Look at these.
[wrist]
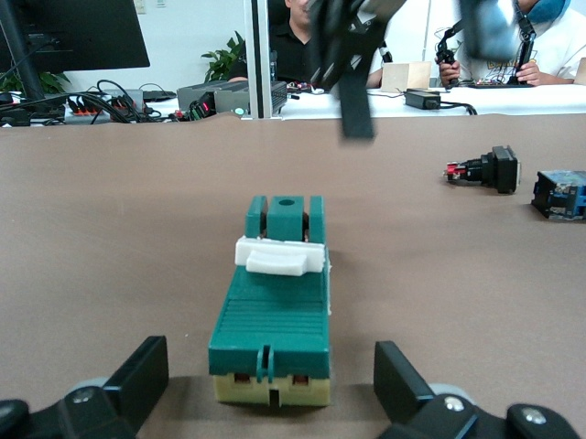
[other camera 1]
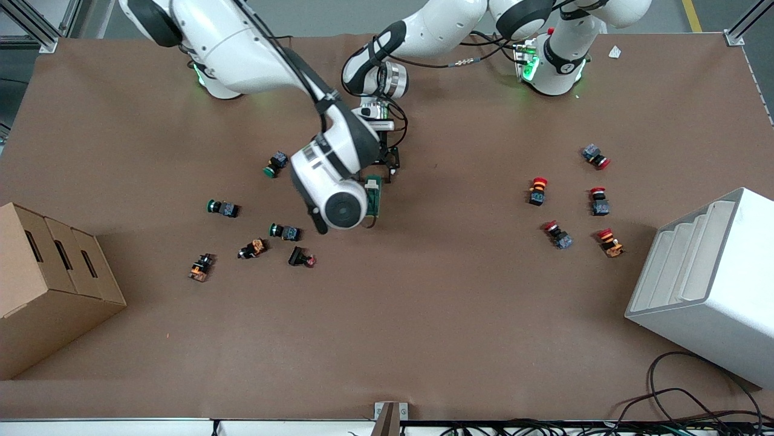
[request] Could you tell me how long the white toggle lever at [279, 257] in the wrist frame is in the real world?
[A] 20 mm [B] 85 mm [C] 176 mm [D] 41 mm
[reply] D
